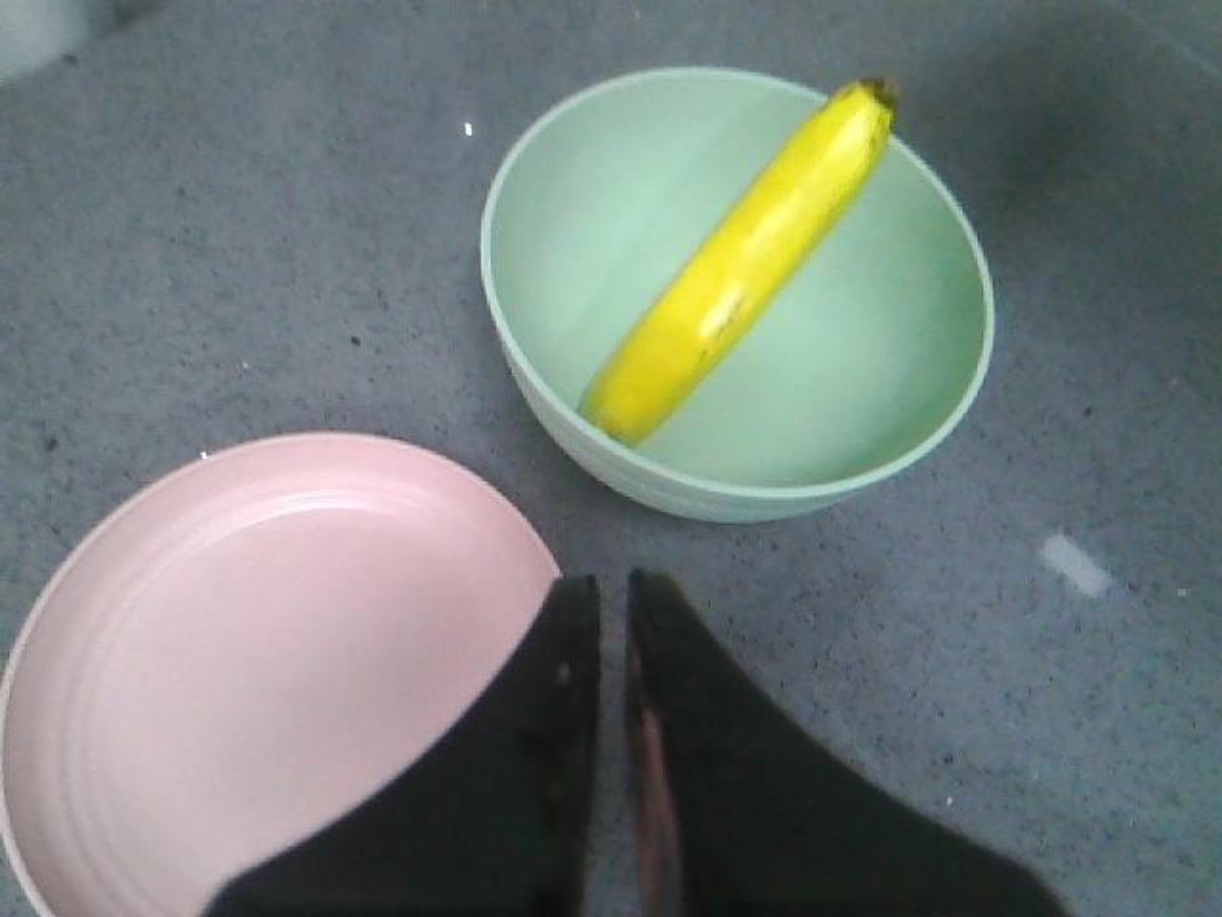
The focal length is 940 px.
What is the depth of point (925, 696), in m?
0.380
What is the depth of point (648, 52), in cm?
54.0
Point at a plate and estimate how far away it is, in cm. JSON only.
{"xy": [291, 612], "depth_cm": 35.5}
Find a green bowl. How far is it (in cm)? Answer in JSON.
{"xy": [863, 363], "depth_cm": 41.2}
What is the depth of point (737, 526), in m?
0.402
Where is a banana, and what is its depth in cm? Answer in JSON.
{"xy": [808, 186], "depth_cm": 37.6}
